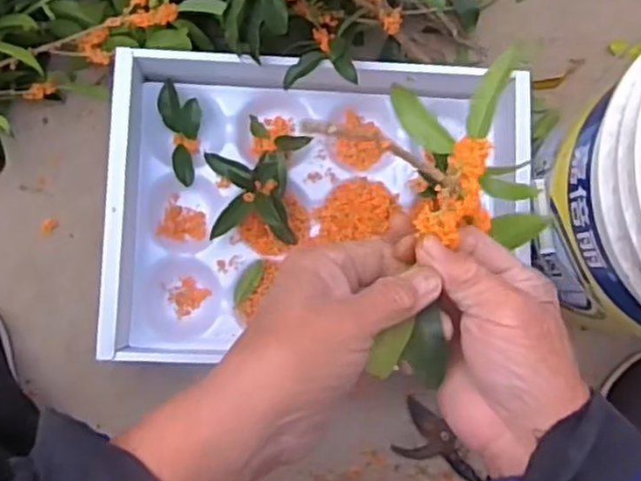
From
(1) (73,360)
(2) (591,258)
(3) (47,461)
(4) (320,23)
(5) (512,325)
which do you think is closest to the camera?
(3) (47,461)

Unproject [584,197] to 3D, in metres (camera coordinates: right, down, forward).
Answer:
(0.239, -0.039, 0.636)

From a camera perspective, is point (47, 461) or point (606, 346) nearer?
point (47, 461)

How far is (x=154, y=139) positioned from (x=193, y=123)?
0.157ft

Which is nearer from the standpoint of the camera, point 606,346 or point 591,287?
point 591,287

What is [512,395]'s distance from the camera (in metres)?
0.331

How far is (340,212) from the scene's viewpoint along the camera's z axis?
0.817 meters

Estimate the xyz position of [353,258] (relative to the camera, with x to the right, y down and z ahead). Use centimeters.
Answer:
(1.7, 0.9, 35.4)

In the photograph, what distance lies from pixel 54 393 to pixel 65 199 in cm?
22.7

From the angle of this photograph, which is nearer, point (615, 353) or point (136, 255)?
point (136, 255)

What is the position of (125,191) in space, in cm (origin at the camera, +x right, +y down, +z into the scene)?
(-20.8, -5.2, 74.6)

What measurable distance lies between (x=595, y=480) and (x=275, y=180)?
54.4 centimetres

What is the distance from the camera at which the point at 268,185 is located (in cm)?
79.0

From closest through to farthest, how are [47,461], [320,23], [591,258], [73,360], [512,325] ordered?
[47,461]
[512,325]
[591,258]
[320,23]
[73,360]

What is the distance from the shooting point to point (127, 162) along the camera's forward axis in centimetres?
74.2

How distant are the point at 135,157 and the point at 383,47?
1.079 feet

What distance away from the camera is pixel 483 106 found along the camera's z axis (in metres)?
0.409

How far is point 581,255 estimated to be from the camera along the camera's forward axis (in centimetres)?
66.4

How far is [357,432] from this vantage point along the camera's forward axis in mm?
833

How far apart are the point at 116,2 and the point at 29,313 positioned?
14.53 inches

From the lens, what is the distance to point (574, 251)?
2.220 ft

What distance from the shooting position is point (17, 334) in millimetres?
812

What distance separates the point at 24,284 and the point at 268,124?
0.342 meters
